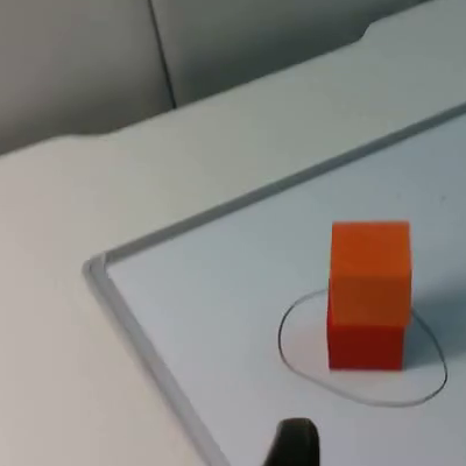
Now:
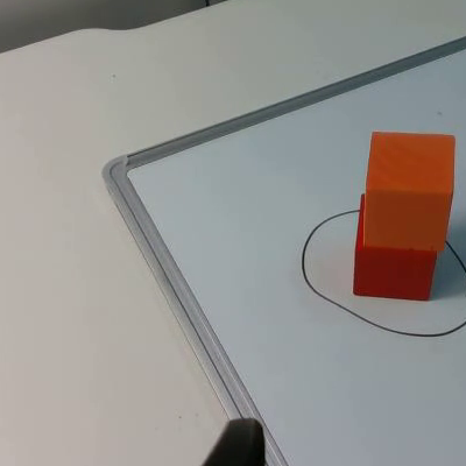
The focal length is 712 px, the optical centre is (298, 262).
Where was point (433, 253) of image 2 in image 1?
[400, 328]
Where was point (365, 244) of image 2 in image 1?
[335, 323]
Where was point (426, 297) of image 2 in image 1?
[399, 368]
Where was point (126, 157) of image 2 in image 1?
[104, 255]
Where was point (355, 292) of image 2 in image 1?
[331, 368]
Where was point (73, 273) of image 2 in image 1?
[57, 369]
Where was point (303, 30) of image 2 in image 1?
[268, 125]
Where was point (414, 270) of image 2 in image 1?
[384, 344]
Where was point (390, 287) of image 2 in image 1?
[364, 361]
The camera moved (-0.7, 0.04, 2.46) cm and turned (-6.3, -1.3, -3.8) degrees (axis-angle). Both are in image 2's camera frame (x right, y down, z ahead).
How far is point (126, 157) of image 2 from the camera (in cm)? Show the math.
Same point in image 1: (104, 255)
Lens distortion: small
Corrected for the turn = (104, 255) rotated by (6.3, 1.3, 3.8) degrees = (123, 164)
Shift in y = 164 − 157 = 7 px, too small to triangulate
Depth ≈ 58.0 cm
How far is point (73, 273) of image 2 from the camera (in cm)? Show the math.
Same point in image 1: (57, 369)
Lens distortion: small
Corrected for the turn = (57, 369) rotated by (6.3, 1.3, 3.8) degrees = (73, 274)
Shift in y = 274 − 273 = 1 px, too small to triangulate
Depth ≈ 50.9 cm
